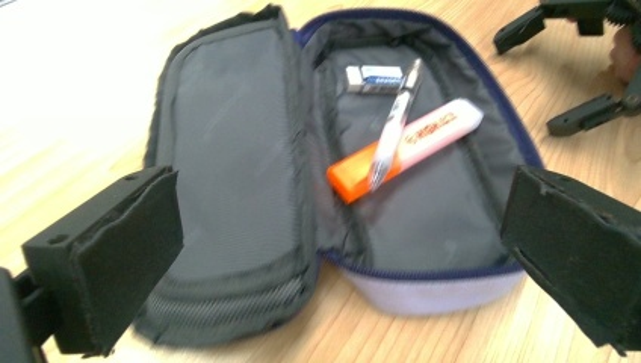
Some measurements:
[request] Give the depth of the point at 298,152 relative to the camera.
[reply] 18.2 cm or so.
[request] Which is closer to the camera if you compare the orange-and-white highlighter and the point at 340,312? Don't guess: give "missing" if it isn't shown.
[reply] The point at 340,312 is closer to the camera.
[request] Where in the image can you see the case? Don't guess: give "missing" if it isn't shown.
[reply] 431,291
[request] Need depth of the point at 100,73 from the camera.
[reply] Depth: 25.4 cm.
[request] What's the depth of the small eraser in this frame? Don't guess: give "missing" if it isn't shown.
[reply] I'd estimate 24.4 cm.
